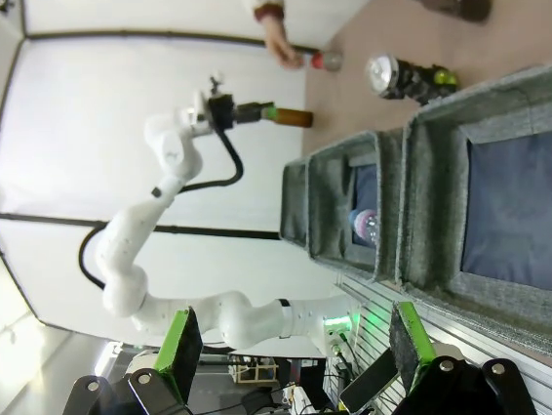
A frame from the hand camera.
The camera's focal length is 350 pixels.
Point (484, 295) has a depth from the camera of 0.35 meters.
The basket at (440, 201) has a depth from the camera of 0.41 meters.
Point (205, 247) has a depth from the camera of 1.46 meters.
Point (446, 131) has a depth from the camera of 0.41 meters.
Point (218, 380) has a depth from the camera of 2.94 meters.
Point (84, 367) has a depth from the camera of 2.44 meters.
Along the camera's viewing axis, point (3, 108) is 1.31 meters out.
